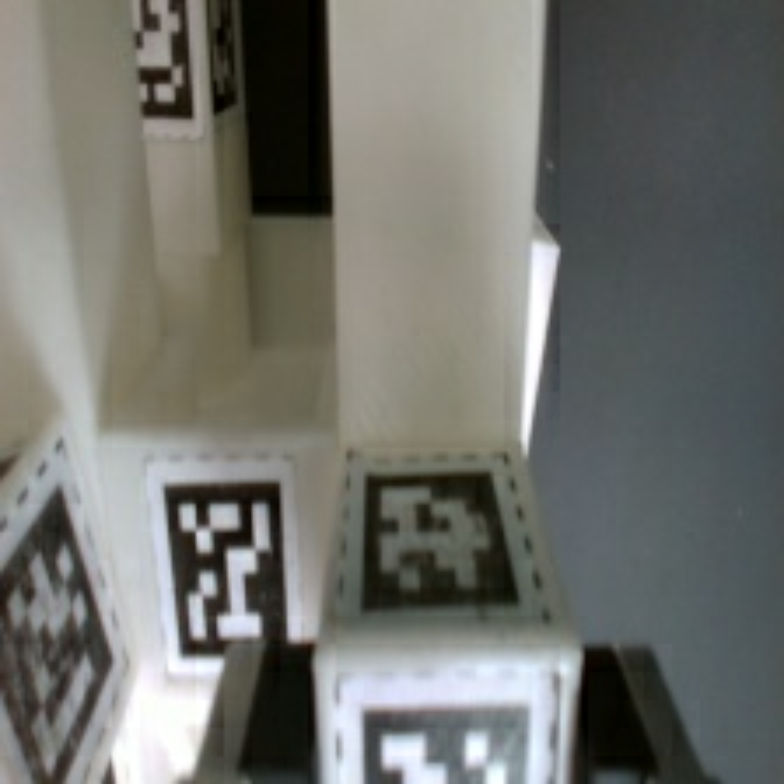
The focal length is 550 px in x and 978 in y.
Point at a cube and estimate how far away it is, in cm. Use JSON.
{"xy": [449, 652], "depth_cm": 6.1}
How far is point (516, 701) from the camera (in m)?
0.061
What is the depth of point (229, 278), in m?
0.161
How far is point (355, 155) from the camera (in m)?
0.079
